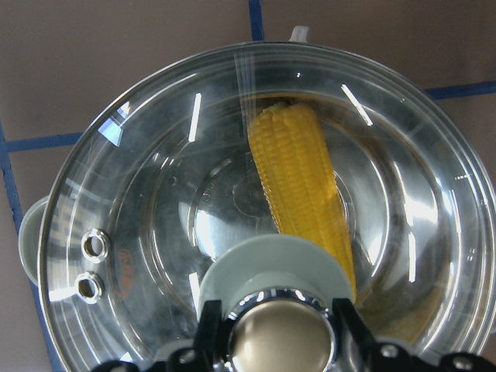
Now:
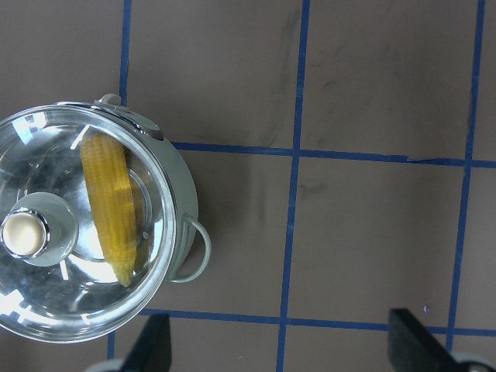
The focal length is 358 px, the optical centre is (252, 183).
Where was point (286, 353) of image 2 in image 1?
out of view
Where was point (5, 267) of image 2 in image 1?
hidden
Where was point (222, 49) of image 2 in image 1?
out of view
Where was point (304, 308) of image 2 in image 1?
out of view
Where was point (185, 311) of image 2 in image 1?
hidden
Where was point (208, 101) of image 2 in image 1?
[398, 21]
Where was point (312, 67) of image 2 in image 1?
out of view
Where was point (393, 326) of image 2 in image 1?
on the gripper
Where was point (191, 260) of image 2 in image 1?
hidden
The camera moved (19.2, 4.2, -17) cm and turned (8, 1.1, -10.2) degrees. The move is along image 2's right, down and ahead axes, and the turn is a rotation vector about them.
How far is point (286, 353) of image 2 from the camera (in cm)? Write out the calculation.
Match in image 1: out of view, so can't triangulate
Depth ≈ 50.3 cm
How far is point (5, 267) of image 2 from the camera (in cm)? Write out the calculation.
Match in image 1: hidden, so can't triangulate
Depth ≈ 39.0 cm
